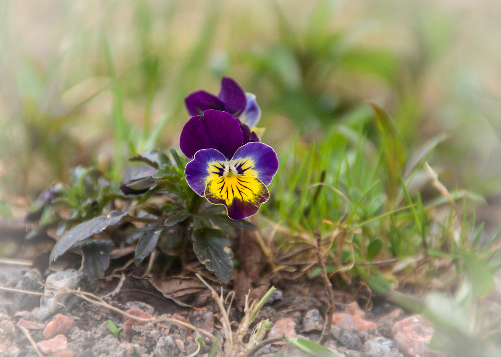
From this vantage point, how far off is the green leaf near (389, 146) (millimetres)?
198 millimetres
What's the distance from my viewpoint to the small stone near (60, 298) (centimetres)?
14.4 centimetres
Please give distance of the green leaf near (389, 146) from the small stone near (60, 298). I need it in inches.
5.2 inches
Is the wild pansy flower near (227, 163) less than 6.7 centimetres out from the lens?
no
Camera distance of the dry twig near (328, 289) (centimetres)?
14.1 centimetres
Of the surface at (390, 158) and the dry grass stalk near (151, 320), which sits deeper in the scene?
the surface at (390, 158)
